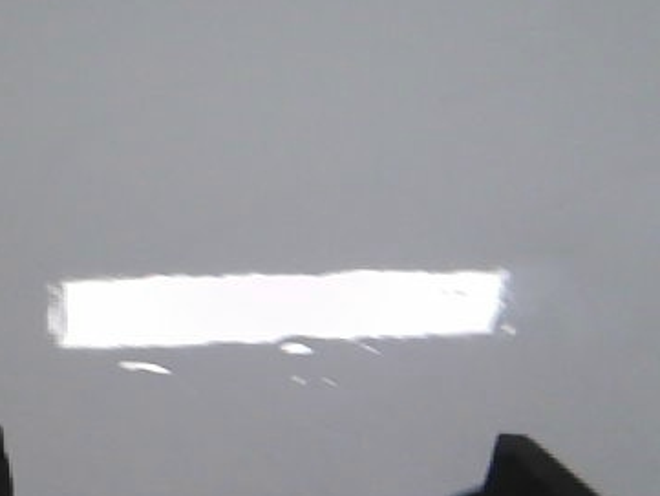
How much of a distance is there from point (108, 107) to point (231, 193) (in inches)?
2.09

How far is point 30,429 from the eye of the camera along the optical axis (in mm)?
251

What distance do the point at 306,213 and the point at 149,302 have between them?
66mm

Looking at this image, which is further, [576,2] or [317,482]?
[576,2]

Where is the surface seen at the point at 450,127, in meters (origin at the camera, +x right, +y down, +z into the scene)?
(0.046, -0.047, 0.353)

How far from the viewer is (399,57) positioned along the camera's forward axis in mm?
364

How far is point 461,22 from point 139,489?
236mm

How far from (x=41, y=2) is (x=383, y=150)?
13.7cm

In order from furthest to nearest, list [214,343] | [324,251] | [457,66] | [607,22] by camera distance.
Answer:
[607,22] → [457,66] → [324,251] → [214,343]

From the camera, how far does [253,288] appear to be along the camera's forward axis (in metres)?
0.293

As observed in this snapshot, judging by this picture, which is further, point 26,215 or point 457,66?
point 457,66

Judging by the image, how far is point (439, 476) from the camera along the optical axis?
284 millimetres

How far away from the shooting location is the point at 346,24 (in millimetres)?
365

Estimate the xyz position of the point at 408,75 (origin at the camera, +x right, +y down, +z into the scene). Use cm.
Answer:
(3.1, -6.8, 36.0)

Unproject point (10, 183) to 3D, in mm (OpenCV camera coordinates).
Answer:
(-103, -21, 284)

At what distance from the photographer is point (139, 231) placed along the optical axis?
0.290 m

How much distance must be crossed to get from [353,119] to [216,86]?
5.3 centimetres

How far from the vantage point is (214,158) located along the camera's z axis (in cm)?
31.3

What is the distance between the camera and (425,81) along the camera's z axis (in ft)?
1.184

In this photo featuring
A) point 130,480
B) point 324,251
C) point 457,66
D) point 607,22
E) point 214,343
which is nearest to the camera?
point 130,480

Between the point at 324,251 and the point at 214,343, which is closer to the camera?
the point at 214,343

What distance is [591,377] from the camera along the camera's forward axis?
31.8 cm

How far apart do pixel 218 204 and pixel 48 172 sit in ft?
0.188
